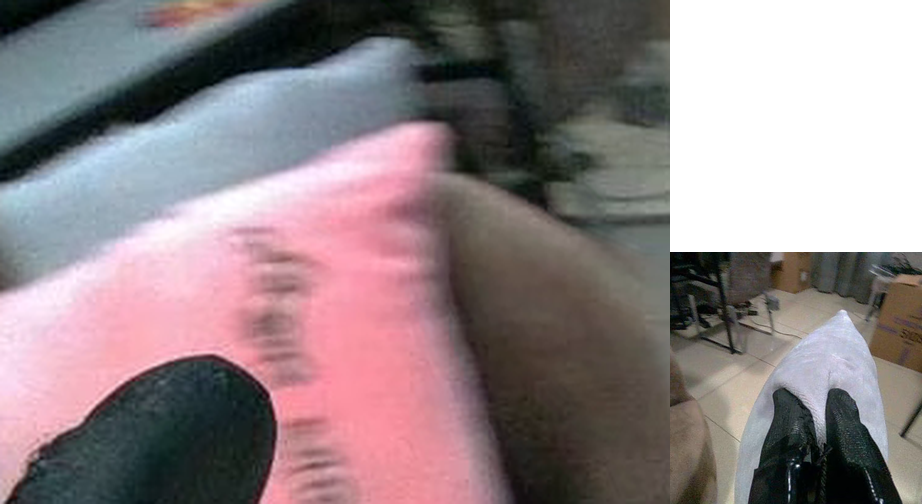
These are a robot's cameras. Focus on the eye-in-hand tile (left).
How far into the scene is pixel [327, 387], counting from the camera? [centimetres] 38.0
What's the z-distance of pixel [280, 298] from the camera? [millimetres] 385
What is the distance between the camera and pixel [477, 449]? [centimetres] 39.9
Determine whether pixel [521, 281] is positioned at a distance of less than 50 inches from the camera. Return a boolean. True
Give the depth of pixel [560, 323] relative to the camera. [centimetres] 59.0
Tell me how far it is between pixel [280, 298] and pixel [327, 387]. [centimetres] 3.8
